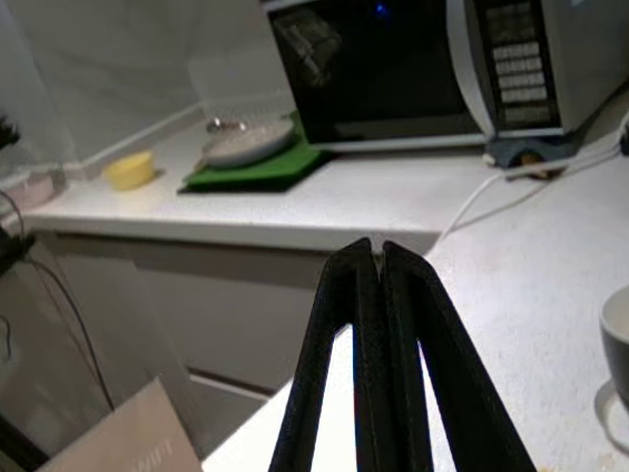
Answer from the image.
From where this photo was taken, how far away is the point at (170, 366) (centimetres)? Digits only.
165.1

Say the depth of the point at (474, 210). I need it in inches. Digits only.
37.2

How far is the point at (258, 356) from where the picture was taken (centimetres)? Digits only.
139.2

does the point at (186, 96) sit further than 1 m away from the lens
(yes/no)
Yes.

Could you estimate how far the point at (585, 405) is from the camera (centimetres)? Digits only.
55.6

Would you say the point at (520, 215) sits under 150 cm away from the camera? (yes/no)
Yes.

